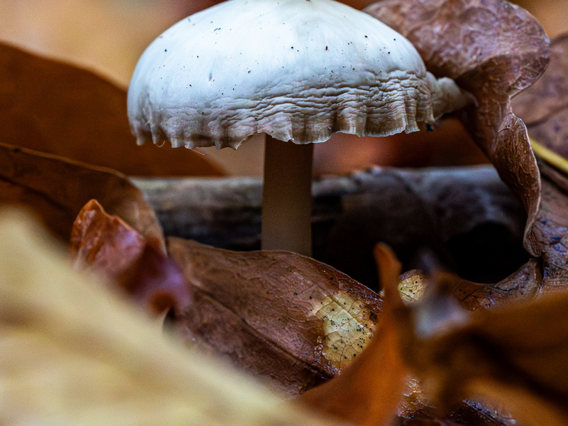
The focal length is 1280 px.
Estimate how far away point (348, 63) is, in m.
0.137
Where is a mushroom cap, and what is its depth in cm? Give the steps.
Location: (280, 74)
Endpoints: (134, 78), (453, 81)
Size in pixels = sqrt((453 - 134)^2 + (81 - 78)^2) = 319 px
Actual size: about 3.5 cm
Distance from the camera = focal length * actual size / size in pixels = 1280 * 3.5 / 319 = 14.0 cm
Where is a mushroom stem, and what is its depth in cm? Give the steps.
Location: (287, 197)
Endpoints: (287, 142), (288, 250)
Size in pixels = sqrt((288 - 287)^2 + (250 - 142)^2) = 108 px
Actual size: about 1.3 cm
Distance from the camera = focal length * actual size / size in pixels = 1280 * 1.3 / 108 = 15.4 cm
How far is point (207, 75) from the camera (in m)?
0.138
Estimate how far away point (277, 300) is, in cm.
13.6
